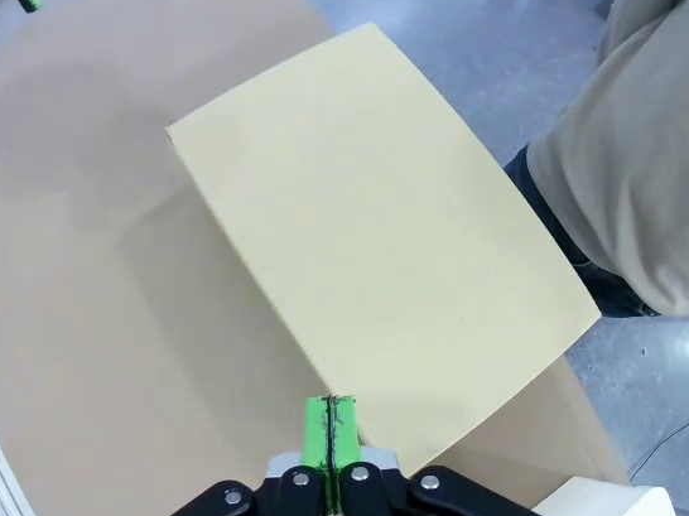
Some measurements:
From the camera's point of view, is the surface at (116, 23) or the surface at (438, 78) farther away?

surface at (438, 78)

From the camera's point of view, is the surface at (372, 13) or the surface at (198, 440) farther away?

surface at (372, 13)

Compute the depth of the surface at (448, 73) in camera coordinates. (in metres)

1.43

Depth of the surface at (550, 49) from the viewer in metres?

1.42

